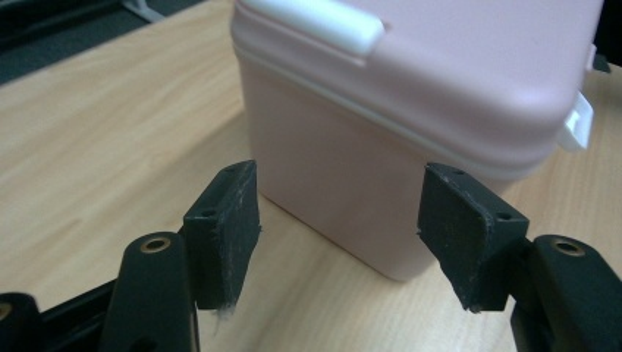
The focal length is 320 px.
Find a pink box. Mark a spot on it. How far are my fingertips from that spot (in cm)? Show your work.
Where the fingertips would meet: at (338, 197), depth ≈ 11.4 cm
Pink box: at (392, 85), depth ≈ 12.4 cm
Forward = object depth − fingertip depth = 12.4 − 11.4 = 1.0 cm
Right of the fingertips ≈ 2.2 cm
Down from the fingertips ≈ -4.3 cm
Total distance = √(forward² + right² + down²) = √(1.0² + 2.2² + (-4.3)²) = 4.9 cm
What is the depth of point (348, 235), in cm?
21.2
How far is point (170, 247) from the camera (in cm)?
6.8
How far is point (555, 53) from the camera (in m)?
0.124
